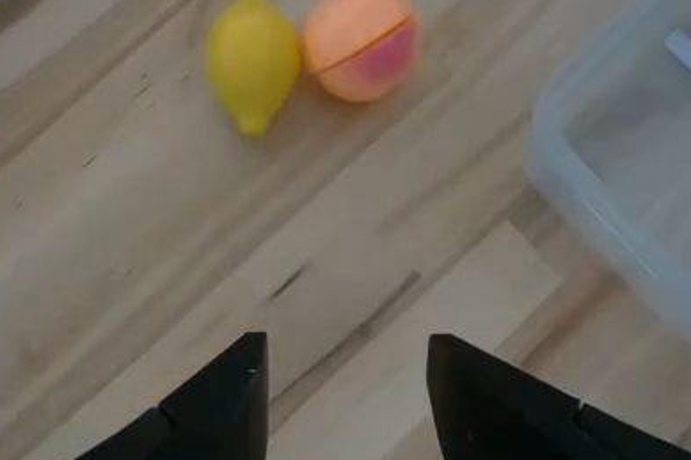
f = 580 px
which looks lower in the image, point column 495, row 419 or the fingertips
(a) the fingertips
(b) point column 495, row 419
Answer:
b
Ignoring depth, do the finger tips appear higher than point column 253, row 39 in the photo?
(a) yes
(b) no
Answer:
b
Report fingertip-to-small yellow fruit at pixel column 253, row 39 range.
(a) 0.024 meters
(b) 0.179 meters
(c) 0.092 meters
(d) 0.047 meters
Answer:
b
